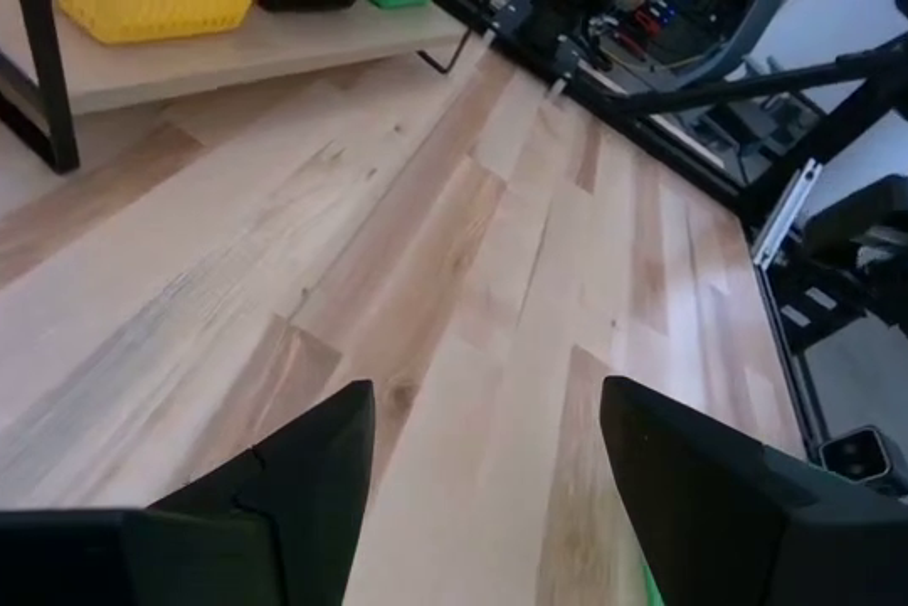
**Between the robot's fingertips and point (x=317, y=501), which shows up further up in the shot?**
the robot's fingertips

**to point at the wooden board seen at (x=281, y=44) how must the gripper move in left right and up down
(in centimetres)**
left: 11.1, then up: 9.6

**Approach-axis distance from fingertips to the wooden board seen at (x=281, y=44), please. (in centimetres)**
28.6

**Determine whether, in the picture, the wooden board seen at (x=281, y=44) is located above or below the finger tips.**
above

